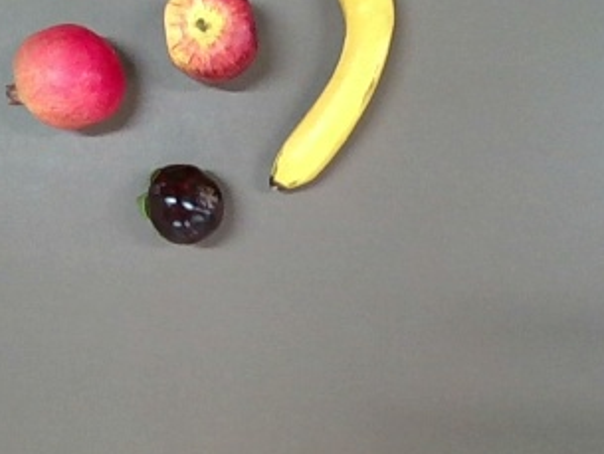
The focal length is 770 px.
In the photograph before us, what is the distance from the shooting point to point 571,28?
611mm

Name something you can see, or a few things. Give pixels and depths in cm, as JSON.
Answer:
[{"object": "fruits", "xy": [185, 207], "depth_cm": 57.6}]

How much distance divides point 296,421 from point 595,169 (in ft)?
1.031

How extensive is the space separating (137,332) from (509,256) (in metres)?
0.311

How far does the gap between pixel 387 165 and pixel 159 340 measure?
23.5cm

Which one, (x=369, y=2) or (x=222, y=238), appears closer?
(x=369, y=2)

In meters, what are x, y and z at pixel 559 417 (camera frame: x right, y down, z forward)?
(0.214, 0.157, 0.621)

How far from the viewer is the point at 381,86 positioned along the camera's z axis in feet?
2.033

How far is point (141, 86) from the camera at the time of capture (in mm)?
628

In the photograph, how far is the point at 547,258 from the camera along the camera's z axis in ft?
2.025

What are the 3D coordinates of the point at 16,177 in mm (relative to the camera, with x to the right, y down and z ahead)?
(-233, -39, 634)

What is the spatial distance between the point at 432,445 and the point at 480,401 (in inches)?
2.12

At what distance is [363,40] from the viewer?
0.579 m

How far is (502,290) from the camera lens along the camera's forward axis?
0.620m

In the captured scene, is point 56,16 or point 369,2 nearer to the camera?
point 369,2

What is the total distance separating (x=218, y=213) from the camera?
0.592 metres

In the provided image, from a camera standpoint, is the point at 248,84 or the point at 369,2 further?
the point at 248,84

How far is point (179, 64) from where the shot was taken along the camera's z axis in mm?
572
